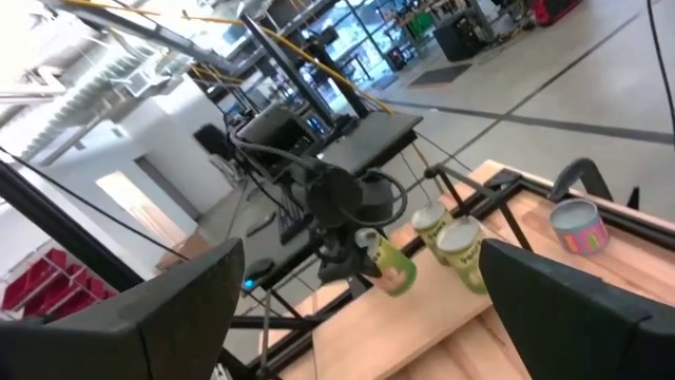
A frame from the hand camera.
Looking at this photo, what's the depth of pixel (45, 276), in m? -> About 5.01 metres
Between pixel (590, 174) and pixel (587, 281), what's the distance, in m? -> About 0.67 metres
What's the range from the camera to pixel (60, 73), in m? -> About 4.19 metres
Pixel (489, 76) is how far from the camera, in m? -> About 3.69 metres
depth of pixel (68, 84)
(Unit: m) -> About 4.21 metres
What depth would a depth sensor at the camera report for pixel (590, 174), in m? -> About 0.61 metres
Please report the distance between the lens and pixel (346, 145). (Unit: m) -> About 1.31 metres
